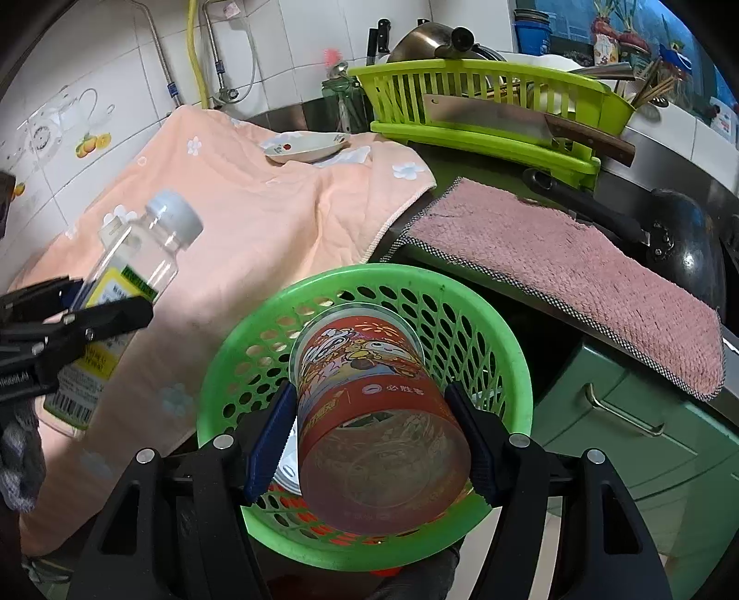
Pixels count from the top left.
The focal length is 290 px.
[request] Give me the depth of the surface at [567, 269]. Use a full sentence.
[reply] The distance from the camera to the surface at [567, 269] is 20.6cm.
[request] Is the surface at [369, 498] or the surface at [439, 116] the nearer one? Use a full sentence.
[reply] Comparing the surface at [369, 498] and the surface at [439, 116], the smaller distance from the camera belongs to the surface at [369, 498].
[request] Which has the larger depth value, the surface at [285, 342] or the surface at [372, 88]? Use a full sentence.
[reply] Of the surface at [285, 342] and the surface at [372, 88], the more remote from the camera is the surface at [372, 88].
